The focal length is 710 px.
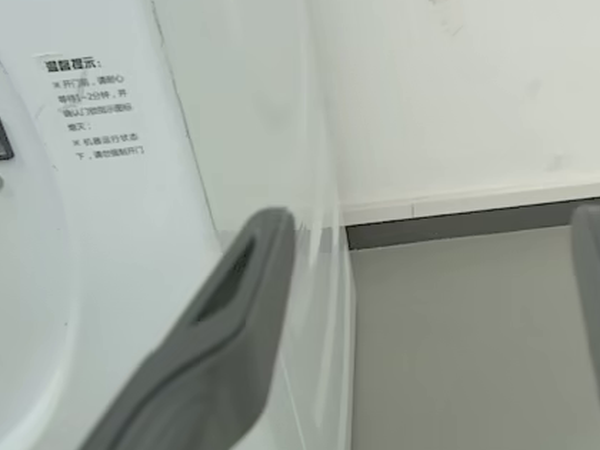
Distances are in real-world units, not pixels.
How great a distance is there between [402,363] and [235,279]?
78.7 centimetres

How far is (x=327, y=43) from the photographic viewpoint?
923 millimetres

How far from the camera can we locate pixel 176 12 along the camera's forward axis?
0.33 m

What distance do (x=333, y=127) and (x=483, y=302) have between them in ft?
1.04

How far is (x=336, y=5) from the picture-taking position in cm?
89.5

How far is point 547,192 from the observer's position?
3.195 ft

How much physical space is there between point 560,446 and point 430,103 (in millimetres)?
474

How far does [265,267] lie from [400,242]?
0.98 metres

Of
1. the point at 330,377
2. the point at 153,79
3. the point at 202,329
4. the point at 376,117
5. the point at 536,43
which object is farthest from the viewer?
the point at 376,117

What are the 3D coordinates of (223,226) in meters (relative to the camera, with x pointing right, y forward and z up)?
(-0.037, 0.365, 0.000)

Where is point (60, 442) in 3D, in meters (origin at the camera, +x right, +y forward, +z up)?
(-0.133, 0.431, -0.122)

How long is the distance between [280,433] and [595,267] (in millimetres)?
368

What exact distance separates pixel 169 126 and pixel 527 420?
0.58 meters

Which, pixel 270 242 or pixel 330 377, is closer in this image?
pixel 270 242

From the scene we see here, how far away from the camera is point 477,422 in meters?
0.76

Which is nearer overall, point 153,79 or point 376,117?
point 153,79

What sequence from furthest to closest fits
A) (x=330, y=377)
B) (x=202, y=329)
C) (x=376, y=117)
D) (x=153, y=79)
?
(x=376, y=117), (x=330, y=377), (x=153, y=79), (x=202, y=329)

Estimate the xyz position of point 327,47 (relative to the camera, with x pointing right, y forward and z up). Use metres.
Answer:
(0.036, 0.927, 0.235)

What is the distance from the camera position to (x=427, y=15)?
88.4 cm

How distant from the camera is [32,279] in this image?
0.40m

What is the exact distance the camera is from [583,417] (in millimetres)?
723

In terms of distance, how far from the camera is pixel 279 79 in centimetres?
57.0
